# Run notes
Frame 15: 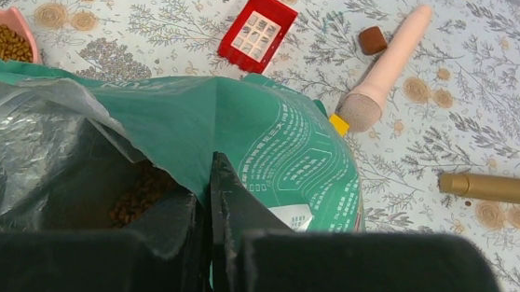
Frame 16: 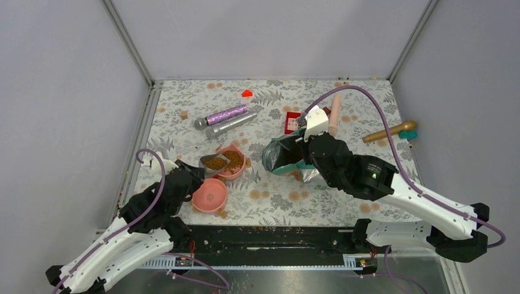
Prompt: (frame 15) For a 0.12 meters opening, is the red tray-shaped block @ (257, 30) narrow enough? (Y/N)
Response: Y

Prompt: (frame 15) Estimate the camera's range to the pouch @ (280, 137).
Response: The z-distance from the camera to the pouch @ (280, 137) is 0.181 meters.

